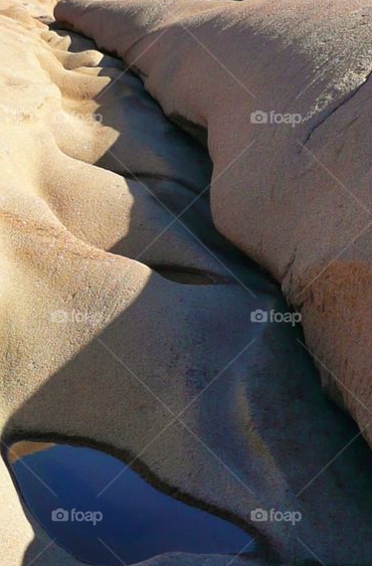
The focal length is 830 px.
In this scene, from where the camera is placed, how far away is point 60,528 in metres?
2.64

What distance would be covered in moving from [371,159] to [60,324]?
4.47 ft

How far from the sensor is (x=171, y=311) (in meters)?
3.43

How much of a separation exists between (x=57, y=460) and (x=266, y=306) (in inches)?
47.4

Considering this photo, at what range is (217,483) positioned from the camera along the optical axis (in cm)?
274

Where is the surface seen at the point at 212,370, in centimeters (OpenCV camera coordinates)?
(10, 34, 323)

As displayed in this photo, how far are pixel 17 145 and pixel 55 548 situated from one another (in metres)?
2.57

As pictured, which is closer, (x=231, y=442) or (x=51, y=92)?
(x=231, y=442)

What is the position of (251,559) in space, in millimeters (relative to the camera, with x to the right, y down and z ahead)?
(187, 792, 2409)

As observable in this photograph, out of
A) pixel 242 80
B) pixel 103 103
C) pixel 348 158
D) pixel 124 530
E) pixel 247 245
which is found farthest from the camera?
pixel 103 103

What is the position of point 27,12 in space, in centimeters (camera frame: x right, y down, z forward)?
(-188, -321, 980)

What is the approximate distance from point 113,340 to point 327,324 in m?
0.83

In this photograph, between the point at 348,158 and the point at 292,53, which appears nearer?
the point at 348,158

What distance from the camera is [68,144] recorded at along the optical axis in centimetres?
528

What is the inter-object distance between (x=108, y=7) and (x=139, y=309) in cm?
615

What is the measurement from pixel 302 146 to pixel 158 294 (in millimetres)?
946

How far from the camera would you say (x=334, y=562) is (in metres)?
2.40

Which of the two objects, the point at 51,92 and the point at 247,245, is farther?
the point at 51,92

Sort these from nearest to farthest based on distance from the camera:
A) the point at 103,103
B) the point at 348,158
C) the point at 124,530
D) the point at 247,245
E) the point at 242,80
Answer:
the point at 124,530
the point at 348,158
the point at 247,245
the point at 242,80
the point at 103,103

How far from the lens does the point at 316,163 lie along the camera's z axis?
3.54 meters

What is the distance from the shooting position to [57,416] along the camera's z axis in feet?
10.0

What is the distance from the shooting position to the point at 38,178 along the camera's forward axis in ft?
14.8

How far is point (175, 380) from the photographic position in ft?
10.4
